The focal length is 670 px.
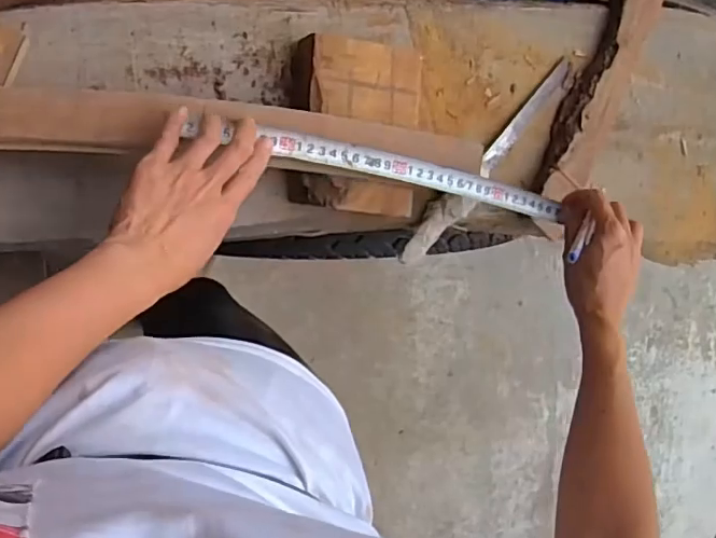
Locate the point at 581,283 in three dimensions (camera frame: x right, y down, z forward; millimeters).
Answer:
(190, 6, 534)

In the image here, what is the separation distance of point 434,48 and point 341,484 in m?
0.428

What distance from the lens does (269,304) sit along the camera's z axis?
4.064ft

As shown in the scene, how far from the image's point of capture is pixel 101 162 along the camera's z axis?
1.852 feet

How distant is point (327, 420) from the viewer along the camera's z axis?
426 millimetres

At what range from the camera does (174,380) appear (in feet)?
1.183

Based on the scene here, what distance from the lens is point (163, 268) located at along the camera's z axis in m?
0.415

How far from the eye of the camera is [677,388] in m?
1.652

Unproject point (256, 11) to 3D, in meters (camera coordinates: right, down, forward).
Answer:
(-0.076, -0.231, 0.562)

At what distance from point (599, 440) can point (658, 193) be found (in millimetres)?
473

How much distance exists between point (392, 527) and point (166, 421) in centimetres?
120.1

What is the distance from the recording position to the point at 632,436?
0.425 meters

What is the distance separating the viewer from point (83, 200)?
1.825ft

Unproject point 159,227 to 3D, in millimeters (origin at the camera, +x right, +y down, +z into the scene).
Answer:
(-129, -28, 420)

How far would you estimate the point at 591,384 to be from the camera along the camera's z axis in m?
0.481
